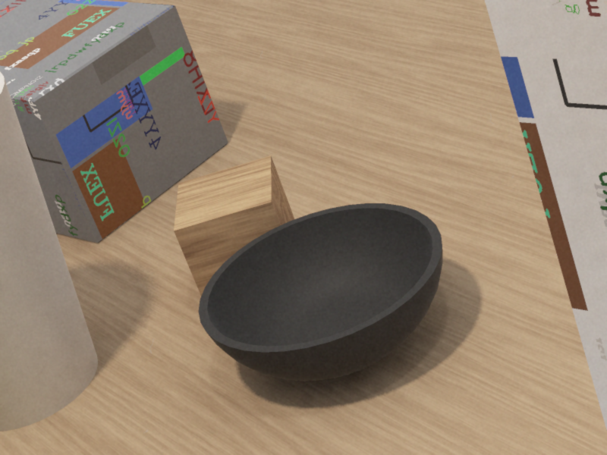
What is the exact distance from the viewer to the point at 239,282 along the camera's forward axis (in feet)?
1.721

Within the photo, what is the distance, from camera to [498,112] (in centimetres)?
61.5

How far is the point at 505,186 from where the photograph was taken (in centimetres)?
56.5

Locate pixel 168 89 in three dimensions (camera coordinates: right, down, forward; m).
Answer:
(-0.055, -0.056, 0.642)

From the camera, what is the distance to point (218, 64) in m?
0.749

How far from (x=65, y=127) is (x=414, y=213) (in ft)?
0.536

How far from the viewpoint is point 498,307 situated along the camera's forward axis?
501 mm

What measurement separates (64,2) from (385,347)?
0.913 ft

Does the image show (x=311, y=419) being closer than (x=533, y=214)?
Yes

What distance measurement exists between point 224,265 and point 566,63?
0.984 ft

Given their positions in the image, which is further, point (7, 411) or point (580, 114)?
point (7, 411)

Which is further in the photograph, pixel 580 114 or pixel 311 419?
pixel 311 419

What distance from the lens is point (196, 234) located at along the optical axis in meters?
0.540

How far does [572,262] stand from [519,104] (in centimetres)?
3.0

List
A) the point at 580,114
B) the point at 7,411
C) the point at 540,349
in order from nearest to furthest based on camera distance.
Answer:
the point at 580,114, the point at 540,349, the point at 7,411

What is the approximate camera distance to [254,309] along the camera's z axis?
20.62 inches

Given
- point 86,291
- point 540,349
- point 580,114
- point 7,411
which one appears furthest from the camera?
point 86,291

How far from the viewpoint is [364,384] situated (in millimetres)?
488

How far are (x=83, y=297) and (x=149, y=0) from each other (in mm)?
303

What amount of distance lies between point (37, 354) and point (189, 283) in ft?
0.253

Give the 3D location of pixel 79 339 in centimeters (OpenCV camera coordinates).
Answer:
(-7.6, 3.8, 53.4)

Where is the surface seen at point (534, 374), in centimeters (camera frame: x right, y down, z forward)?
(6.8, 4.3, 46.6)

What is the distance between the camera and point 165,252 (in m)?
0.604
